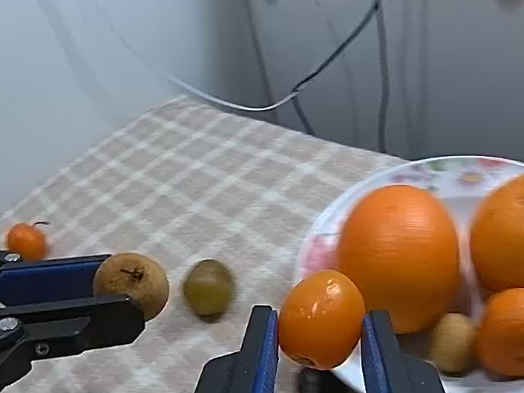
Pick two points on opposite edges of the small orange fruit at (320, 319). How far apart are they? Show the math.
True size ≈ 2.7 cm
Opposite edges: (309, 366), (333, 271)
Size in pixels = √((333 − 309)² + (366 − 271)²) = 98 px
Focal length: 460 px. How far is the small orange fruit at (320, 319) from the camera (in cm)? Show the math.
Depth = focal length × true size ÷ size in pixels = 460 × 2.7 ÷ 98 = 12.7 cm
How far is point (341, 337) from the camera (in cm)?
11.7
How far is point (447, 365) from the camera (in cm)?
19.1
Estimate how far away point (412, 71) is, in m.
0.481
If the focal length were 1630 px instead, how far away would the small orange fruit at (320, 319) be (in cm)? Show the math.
Depth = focal length × true size ÷ size in pixels = 1630 × 2.7 ÷ 98 = 44.9 cm
